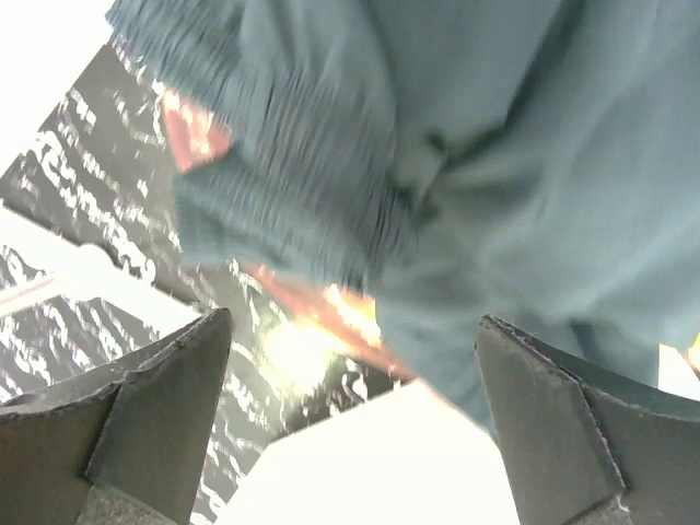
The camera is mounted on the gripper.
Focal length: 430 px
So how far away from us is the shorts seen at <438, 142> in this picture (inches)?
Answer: 7.4 in.
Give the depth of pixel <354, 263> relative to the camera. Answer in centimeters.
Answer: 20.8 cm.
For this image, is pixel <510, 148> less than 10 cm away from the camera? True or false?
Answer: False.
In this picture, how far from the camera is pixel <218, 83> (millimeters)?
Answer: 201 mm.
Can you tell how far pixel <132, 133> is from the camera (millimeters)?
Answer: 458 mm.
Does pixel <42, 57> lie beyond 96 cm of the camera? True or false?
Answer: False.
